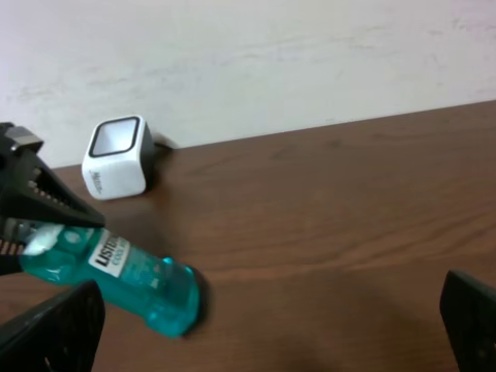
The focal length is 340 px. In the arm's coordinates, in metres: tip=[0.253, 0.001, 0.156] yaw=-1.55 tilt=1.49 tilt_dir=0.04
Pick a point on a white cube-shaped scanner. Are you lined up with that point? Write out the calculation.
White cube-shaped scanner: at (119, 159)
Where the gripper would land if it went straight down: below the image
Gap right in the image ≈ -0.226 m
Gap up in the image ≈ 0.357 m
Image right, in the arm's axes = (cos(yaw), sin(yaw)) = (cos(-1.55), sin(-1.55)) = (0.021, -1.000)
Image up, in the arm's axes = (-sin(yaw), cos(yaw)) = (1.000, 0.021)
Move = gap right * image right + gap up * image up = -0.226 * (0.021, -1.000) + 0.357 * (1.000, 0.021) = (0.352, 0.233) m
Target = tip + move = (0.253, 0.001) + (0.352, 0.233) = (0.605, 0.234) m
Length of the move = sqrt(0.352^2 + 0.233^2) = 0.422 m
Lined up (within 0.02 m)? 0.422 >= 0.02, so no
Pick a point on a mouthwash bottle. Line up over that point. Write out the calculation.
Mouthwash bottle: at (73, 254)
Where the gripper would land if it went straight down: below the image
Gap right in the image ≈ -0.144 m
Gap up in the image ≈ 0.109 m
Image right, in the arm's axes = (cos(yaw), sin(yaw)) = (cos(-1.55), sin(-1.55)) = (0.021, -1.000)
Image up, in the arm's axes = (-sin(yaw), cos(yaw)) = (1.000, 0.021)
Move = gap right * image right + gap up * image up = -0.144 * (0.021, -1.000) + 0.109 * (1.000, 0.021) = (0.106, 0.146) m
Target = tip + move = (0.253, 0.001) + (0.106, 0.146) = (0.359, 0.147) m
Length of the move = sqrt(0.106^2 + 0.146^2) = 0.180 m
Lined up already (within 0.02 m)? 0.180 >= 0.02, so no
